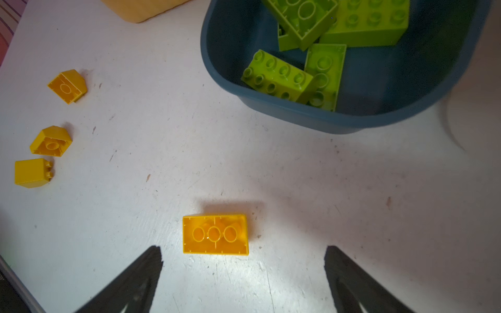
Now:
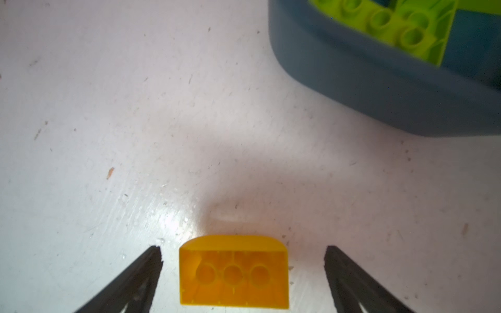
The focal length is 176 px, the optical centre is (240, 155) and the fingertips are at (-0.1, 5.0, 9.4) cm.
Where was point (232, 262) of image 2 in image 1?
[213, 225]
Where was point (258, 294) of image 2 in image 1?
[229, 245]
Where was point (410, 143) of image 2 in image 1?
[337, 140]
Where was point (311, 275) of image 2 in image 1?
[273, 241]
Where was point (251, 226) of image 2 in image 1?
[231, 207]
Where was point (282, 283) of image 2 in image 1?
[243, 237]
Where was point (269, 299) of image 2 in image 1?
[235, 249]
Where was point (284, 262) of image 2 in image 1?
[244, 225]
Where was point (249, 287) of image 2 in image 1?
[223, 241]
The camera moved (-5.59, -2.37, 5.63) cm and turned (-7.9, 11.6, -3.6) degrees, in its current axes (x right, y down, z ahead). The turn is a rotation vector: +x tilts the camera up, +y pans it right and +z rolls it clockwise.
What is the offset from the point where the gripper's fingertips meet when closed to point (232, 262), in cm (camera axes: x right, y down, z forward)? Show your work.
Same point in image 1: (213, 225)
Lens distortion: small
Without the rotation = (213, 225) rotated by (7.9, -11.6, 3.6) degrees = (173, 198)
Parallax in y = 198 - 262 = -64 px
Pixels from centre = 198 - 155 = 43 px
Depth = (focal length · move down - pixels from centre · move ahead) / parallax = (176 · (-2.37) - 43 · 5.63) / (-64) = (-417.12 - 242.09) / (-64) = -659.21 / (-64) = 10.3 cm
Right of the camera ≈ -0.5 cm
Down from the camera ≈ 5.8 cm
From the fingertips = (right, down, depth) - fingertips = (-0.5, 5.8, 10.3) - (-0.1, 5.0, 9.4) = (-0.4, 0.8, 0.9) cm
Between the fingers? maybe
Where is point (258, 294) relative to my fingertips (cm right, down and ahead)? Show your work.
Same point in image 1: (229, 245)
Lens distortion: small
Without the rotation = (229, 245) rotated by (7.9, -11.6, 3.6) degrees = (189, 217)
Parallax in y = 217 - 294 = -77 px
Pixels from centre = 217 - 155 = 62 px
Depth = (focal length · move down - pixels from centre · move ahead) / parallax = (176 · (-2.37) - 62 · 5.63) / (-77) = (-417.12 - 349.06) / (-77) = -766.18 / (-77) = 10.0 cm
Right of the camera ≈ 1.0 cm
Down from the camera ≈ 7.4 cm
From the fingertips = (right, down, depth) - fingertips = (1.0, 7.4, 10.0) - (-0.1, 5.0, 9.4) = (1.1, 2.4, 0.6) cm
Between the fingers? no
